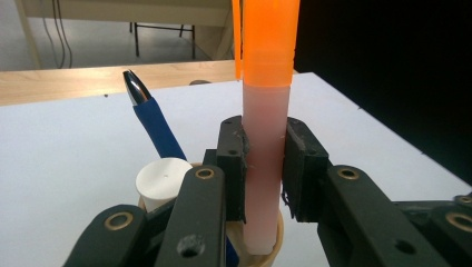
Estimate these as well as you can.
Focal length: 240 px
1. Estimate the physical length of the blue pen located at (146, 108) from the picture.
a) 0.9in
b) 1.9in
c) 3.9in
b) 1.9in
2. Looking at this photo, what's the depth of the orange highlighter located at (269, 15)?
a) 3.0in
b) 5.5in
a) 3.0in
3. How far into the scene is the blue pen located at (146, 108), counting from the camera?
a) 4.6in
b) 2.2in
a) 4.6in
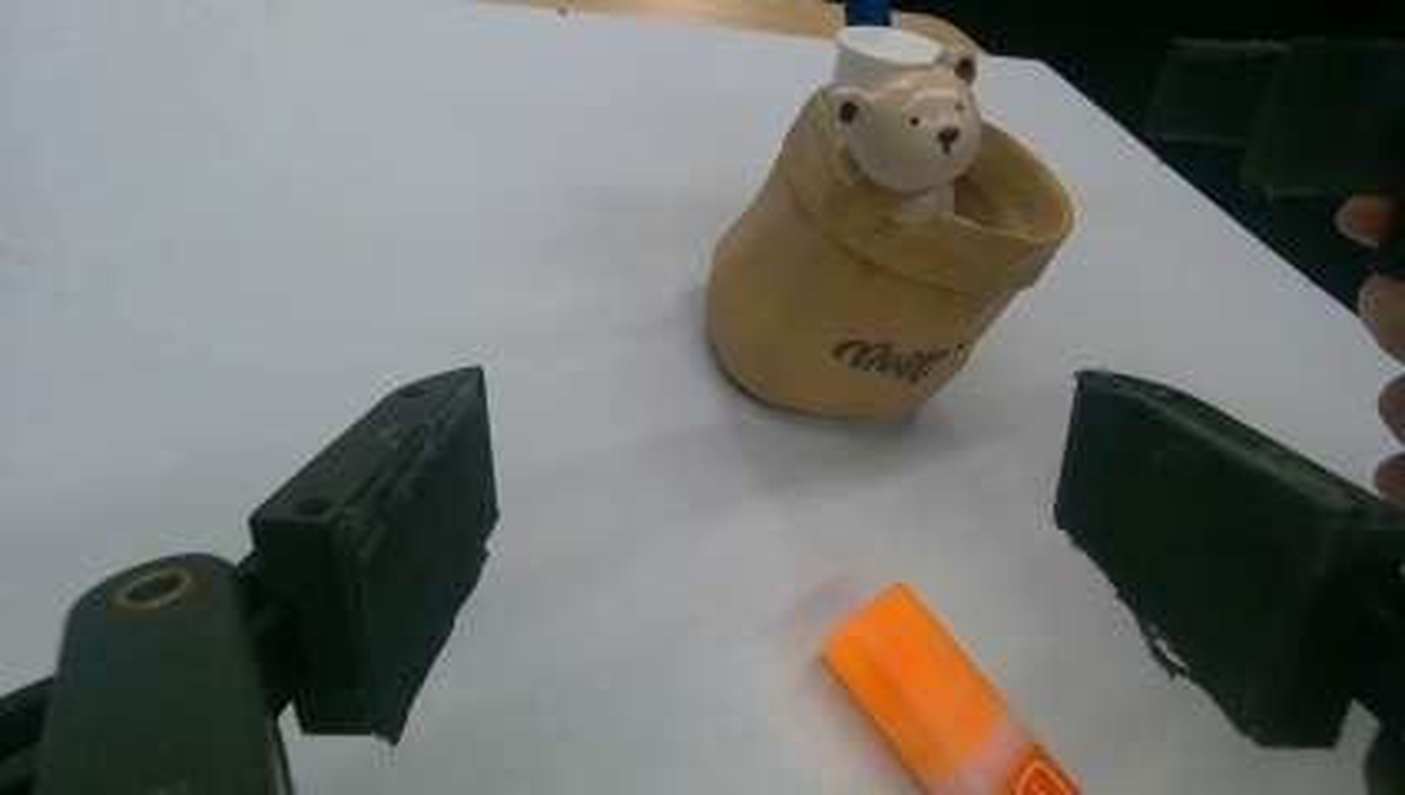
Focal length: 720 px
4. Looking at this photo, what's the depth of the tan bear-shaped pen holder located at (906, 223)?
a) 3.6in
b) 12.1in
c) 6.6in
c) 6.6in
